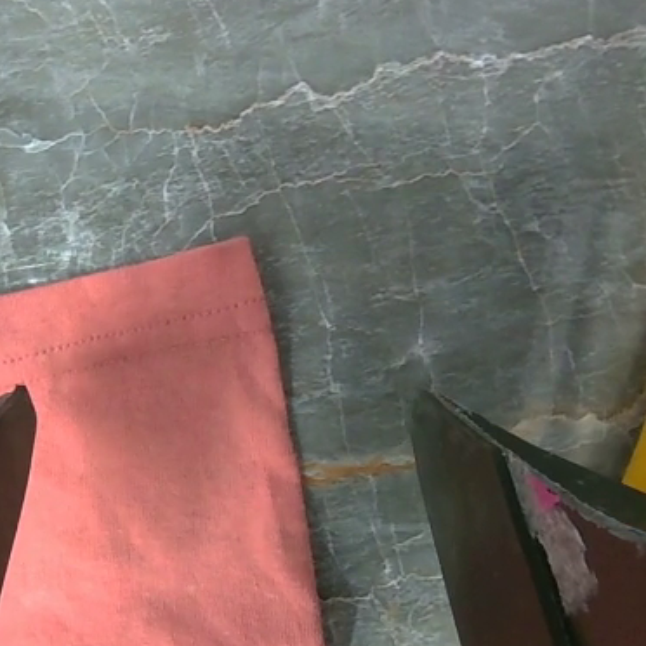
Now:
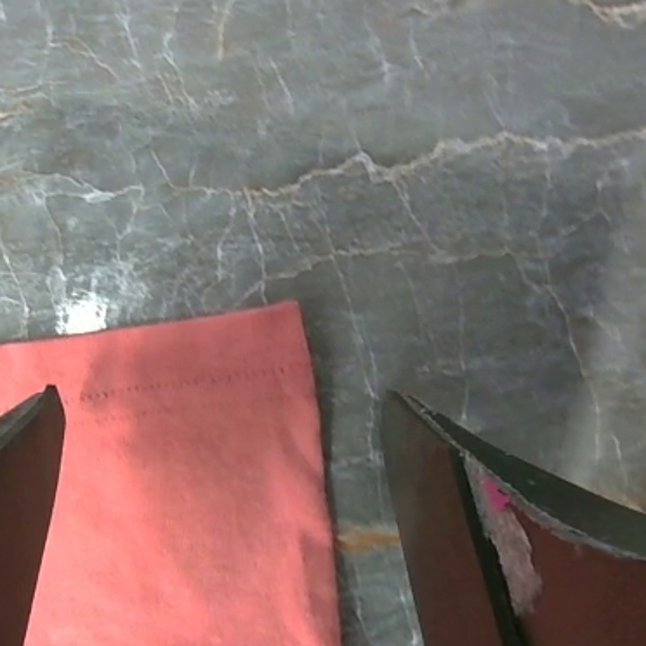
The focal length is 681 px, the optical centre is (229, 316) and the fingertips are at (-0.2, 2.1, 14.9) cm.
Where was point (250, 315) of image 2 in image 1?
[201, 252]
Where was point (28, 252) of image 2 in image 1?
out of view
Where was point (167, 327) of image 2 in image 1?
[118, 273]
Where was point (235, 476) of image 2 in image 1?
[197, 420]
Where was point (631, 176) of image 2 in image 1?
[566, 87]
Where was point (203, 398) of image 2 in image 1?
[159, 342]
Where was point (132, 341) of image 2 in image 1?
[84, 290]
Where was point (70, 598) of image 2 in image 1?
[40, 560]
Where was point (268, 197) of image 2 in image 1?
[210, 133]
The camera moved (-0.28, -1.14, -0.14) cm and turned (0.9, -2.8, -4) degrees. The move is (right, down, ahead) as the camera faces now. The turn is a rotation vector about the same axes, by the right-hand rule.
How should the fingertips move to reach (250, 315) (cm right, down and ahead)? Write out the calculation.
Match in image 1: (201, 252)
Lens distortion: small
Without the rotation = (201, 252) rotated by (-0.9, 2.8, 4) degrees = (238, 262)
Shift in y = 262 − 315 = -53 px
Pixels from centre = 262 − 316 = -54 px
Depth = (focal length × move down − pixels from centre × move ahead) ÷ shift = (681 × (-1.14) − (-54) × (-0.14)) ÷ (-53) = (-776.34 − 7.56) ÷ (-53) = -783.9 ÷ (-53) = 14.8 cm
Right of the camera = (x − centre x) × depth ÷ focal length = (250 − 229) × 14.8 ÷ 681 = 0.5 cm
Down from the camera = (y − centre y) × depth ÷ focal length = (315 − 316) × 14.8 ÷ 681 = 0.0 cm
From the fingertips = (right, down, depth) − fingertips = (0.5, 0.0, 14.8) − (-0.2, 2.1, 14.9) = (0.7, -2.1, -0.1) cm
Between the fingers? no
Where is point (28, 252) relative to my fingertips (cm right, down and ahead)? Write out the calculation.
Match in image 1: out of view, so can't triangulate
Depth ≈ 16.5 cm
Right of the camera = (x − centre x) × depth ÷ focal length = (28 − 229) × 16.5 ÷ 681 = -4.9 cm
Down from the camera = (y − centre y) × depth ÷ focal length = (252 − 316) × 16.5 ÷ 681 = -1.6 cm
From the fingertips = (right, down, depth) − fingertips = (-4.9, -1.6, 16.5) − (-0.2, 2.1, 14.9) = (-4.7, -3.7, 1.6) cm
Between the fingers? no
